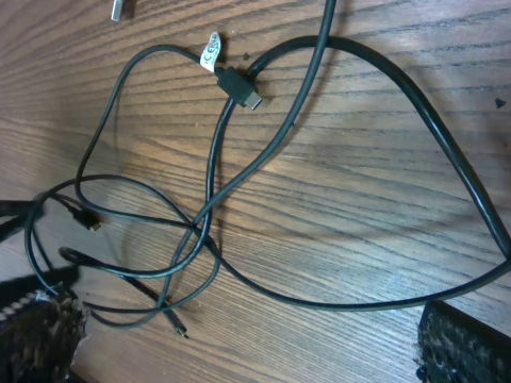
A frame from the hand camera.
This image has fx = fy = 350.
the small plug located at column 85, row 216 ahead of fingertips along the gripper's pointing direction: 0.20 metres
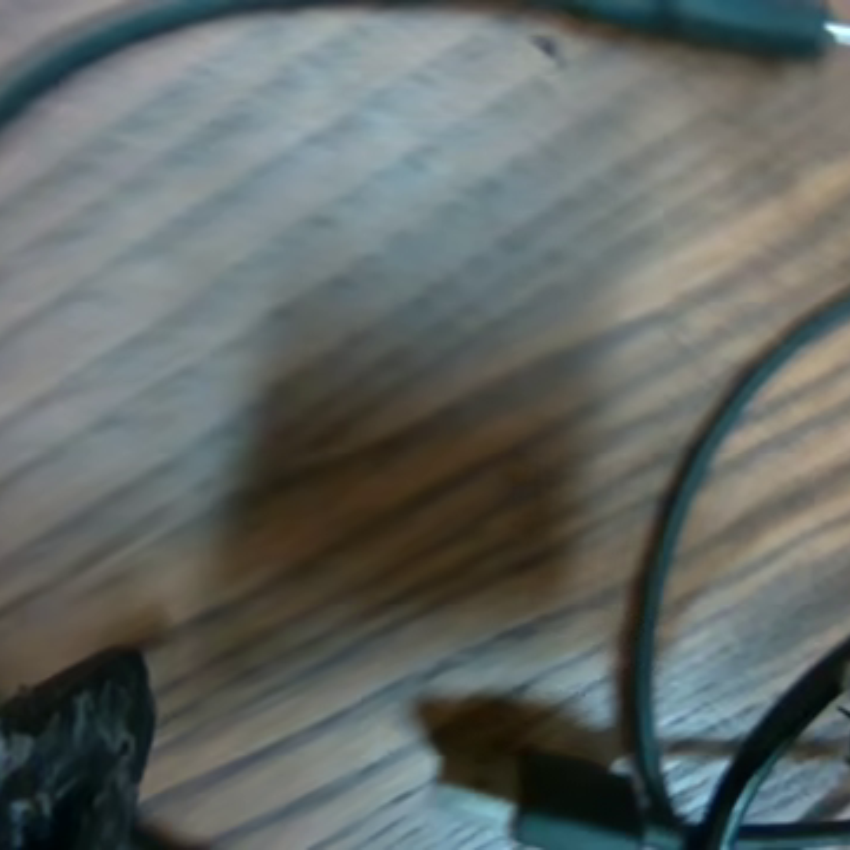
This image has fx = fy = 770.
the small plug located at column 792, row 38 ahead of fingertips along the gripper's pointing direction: 0.06 metres
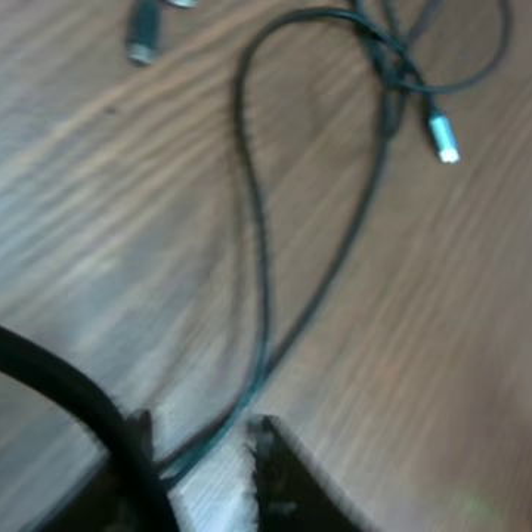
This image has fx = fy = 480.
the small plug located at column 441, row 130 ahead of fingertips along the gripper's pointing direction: 0.22 metres
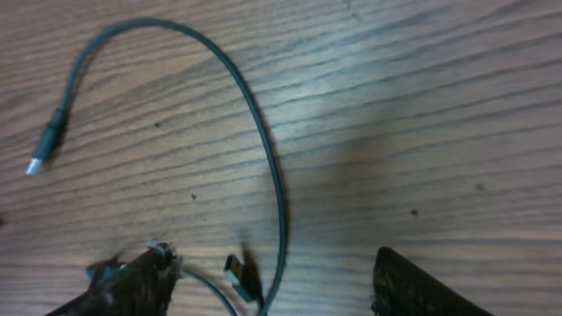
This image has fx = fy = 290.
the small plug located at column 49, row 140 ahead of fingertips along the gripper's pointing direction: 0.11 metres
